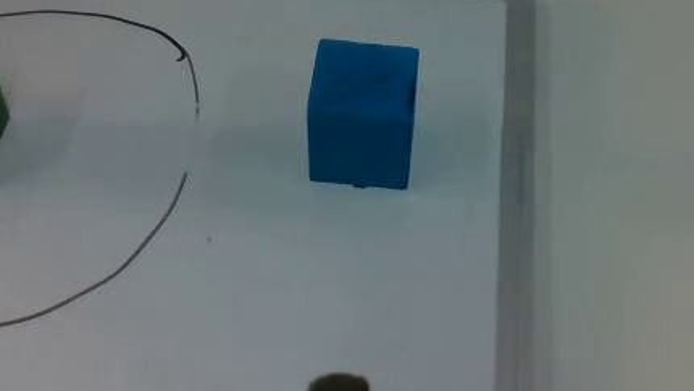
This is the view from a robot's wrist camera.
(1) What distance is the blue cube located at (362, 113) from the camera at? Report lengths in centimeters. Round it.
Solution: 44 centimeters
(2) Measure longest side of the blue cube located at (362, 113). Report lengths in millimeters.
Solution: 68 millimeters
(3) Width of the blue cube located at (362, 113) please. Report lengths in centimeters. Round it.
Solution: 5 centimeters
